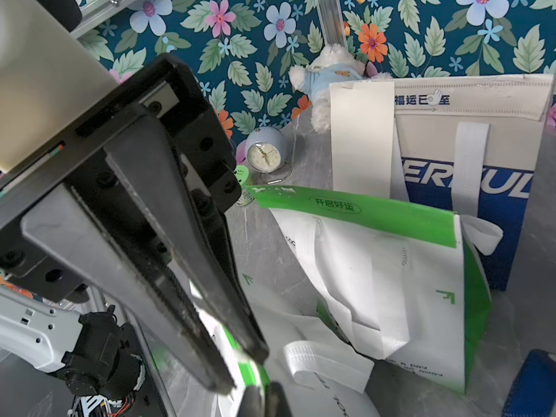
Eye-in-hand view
- Jaw opening for the alarm clock seen at (267, 155)? Roughly is fine.
- 8 centimeters.
- From this vantage point, how far off is the alarm clock seen at (267, 155)? Roughly is fine.
- 70 centimeters.
